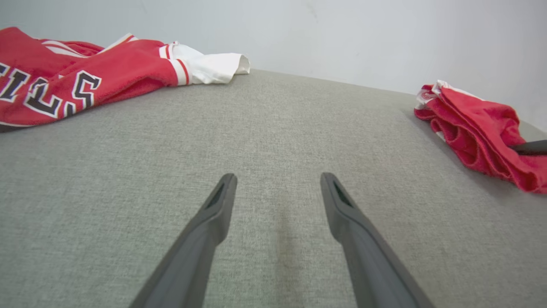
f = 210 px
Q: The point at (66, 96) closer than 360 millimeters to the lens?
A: yes
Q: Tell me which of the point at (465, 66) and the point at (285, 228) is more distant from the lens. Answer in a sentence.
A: That's the point at (465, 66).
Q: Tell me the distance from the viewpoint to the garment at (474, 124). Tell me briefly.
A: Looks like 215 millimeters.
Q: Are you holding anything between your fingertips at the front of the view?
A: No, nothing is there.
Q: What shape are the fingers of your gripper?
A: They are long and narrow, tapering towards blunt tips.
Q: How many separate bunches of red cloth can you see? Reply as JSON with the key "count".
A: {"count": 2}
